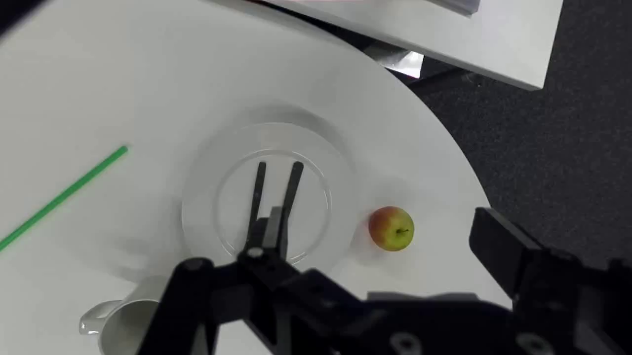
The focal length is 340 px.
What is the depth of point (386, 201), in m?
0.548
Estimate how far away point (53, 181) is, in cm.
43.2
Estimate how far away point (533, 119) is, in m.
1.554
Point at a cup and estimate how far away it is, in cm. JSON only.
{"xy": [127, 326], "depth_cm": 41.3}
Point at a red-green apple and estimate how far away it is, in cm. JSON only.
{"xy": [392, 229], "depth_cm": 49.9}
